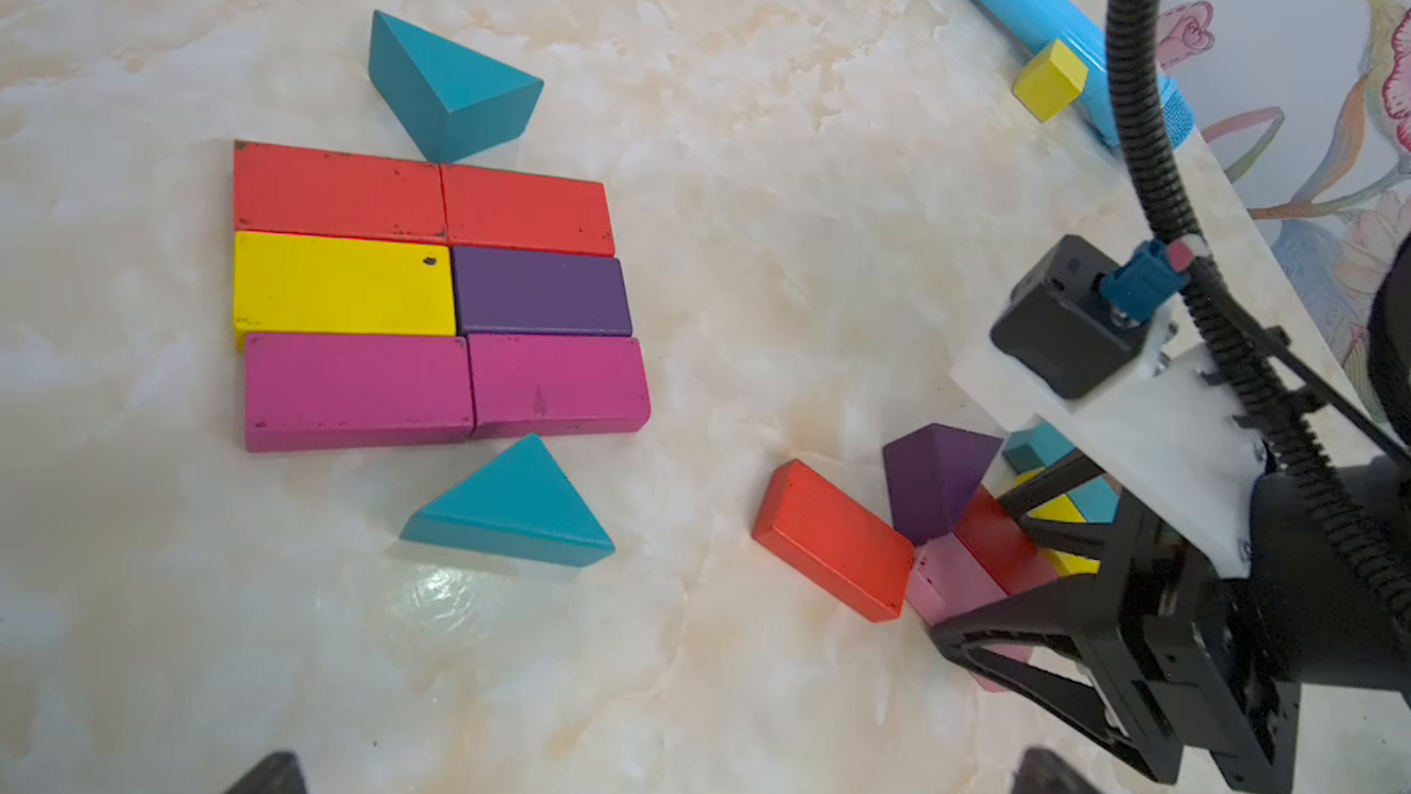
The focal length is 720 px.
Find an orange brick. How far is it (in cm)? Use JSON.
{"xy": [819, 530], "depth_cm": 26.0}
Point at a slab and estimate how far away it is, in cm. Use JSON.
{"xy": [514, 290], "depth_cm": 23.9}
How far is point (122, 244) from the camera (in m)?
0.20
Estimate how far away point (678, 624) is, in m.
0.24
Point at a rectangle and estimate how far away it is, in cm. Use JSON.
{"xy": [335, 392], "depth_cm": 20.1}
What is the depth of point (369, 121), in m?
0.25
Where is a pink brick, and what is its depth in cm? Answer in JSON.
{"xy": [955, 588], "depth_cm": 27.2}
